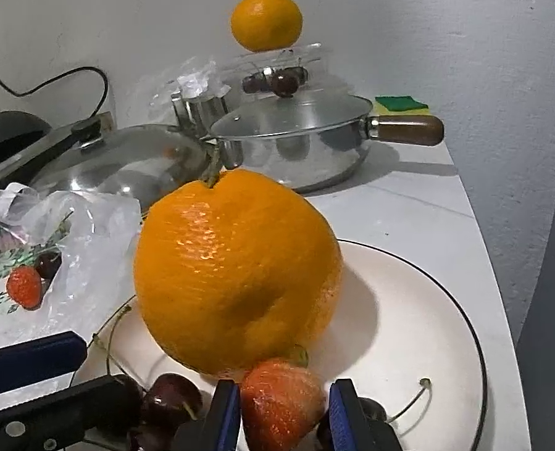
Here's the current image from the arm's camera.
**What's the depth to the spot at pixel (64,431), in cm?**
9.6 cm

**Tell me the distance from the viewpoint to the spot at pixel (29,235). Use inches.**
13.2 in

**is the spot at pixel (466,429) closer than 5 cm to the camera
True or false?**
false

